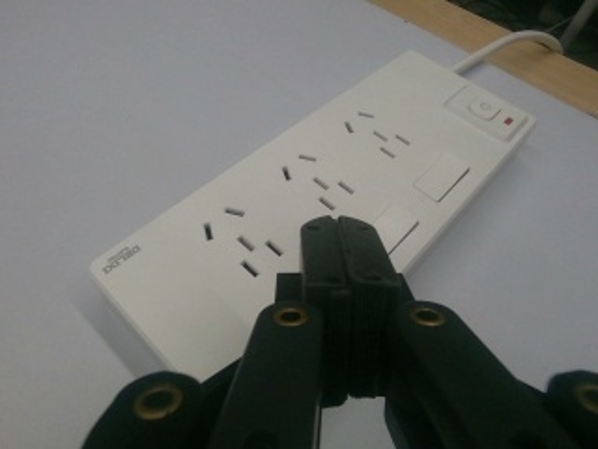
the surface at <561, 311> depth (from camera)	0.18 m
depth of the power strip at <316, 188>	0.18 m
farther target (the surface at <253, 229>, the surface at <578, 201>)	the surface at <578, 201>
